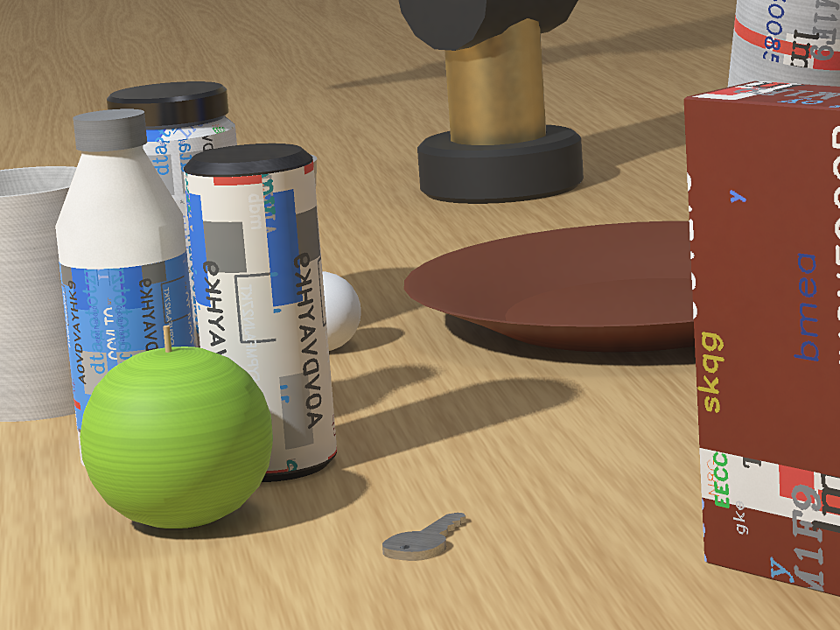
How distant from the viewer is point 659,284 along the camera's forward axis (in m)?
1.269

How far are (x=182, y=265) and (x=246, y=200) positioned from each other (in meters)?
0.069

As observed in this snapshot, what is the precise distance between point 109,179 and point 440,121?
91.7 centimetres

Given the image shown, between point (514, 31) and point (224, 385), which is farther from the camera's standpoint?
point (514, 31)

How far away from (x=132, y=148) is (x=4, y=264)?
122 millimetres

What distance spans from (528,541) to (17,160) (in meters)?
1.043

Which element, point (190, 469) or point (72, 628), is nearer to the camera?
point (72, 628)

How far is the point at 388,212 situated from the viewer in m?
1.541

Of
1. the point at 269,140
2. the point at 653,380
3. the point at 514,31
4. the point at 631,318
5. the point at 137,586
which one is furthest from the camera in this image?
the point at 269,140

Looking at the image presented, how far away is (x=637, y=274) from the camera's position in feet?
4.234

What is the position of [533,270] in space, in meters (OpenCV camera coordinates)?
(0.061, -0.024, 1.291)

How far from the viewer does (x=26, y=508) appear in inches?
38.42

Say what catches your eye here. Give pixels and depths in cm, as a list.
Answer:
- bottle (119, 253): 99.2 cm
- plate (571, 287): 127.8 cm

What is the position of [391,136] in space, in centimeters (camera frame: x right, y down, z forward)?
(-2.2, -13.8, 184.1)

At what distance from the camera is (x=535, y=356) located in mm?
1157

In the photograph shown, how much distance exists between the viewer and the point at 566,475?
96.8 cm

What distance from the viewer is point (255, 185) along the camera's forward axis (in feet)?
3.134

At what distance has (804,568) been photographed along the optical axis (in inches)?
32.34
